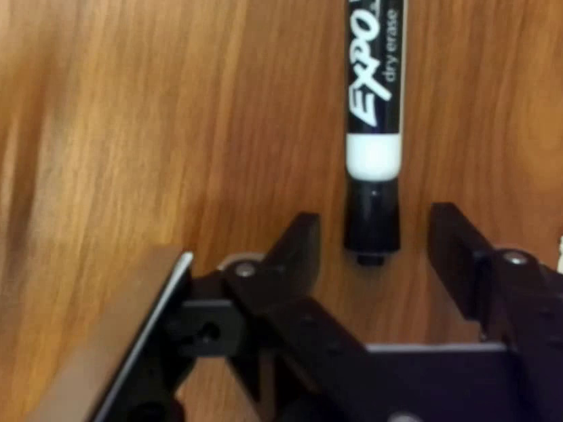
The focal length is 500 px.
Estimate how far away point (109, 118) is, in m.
0.143
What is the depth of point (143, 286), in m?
0.114
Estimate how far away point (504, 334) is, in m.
0.097
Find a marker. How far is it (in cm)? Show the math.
Position in the image: (376, 62)
Opposite edges: (347, 99), (401, 100)
Size in the image = √((401 − 347)² + (100 − 99)²) = 54 px
True size ≈ 1.6 cm
Depth = focal length × true size ÷ size in the image = 500 × 1.6 ÷ 54 = 14.8 cm
